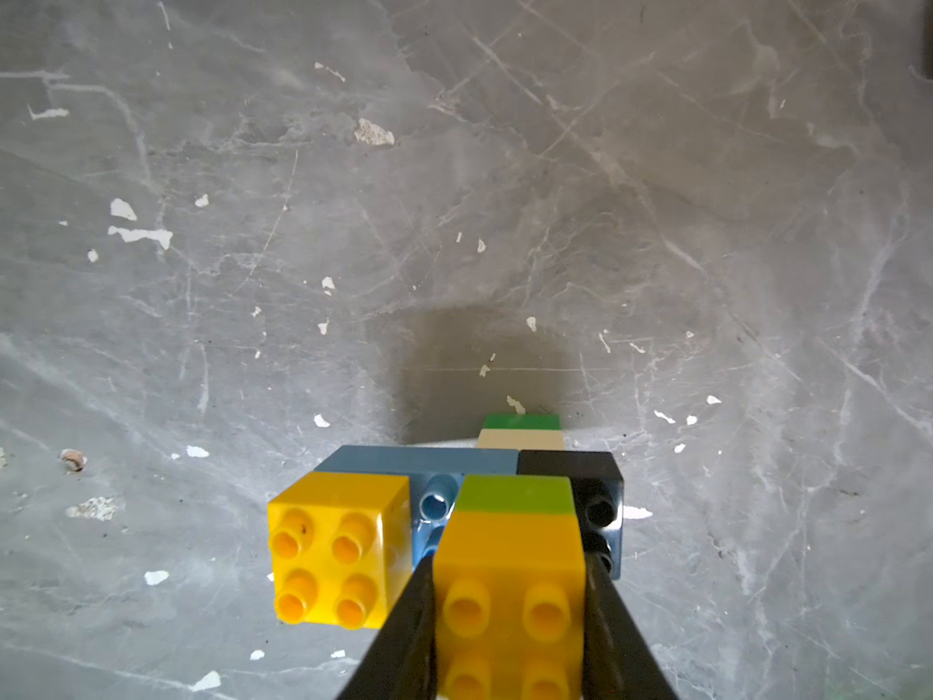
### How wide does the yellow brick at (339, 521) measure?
roughly 3.4 centimetres

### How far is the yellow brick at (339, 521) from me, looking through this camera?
Roughly 9.6 centimetres from the viewpoint.

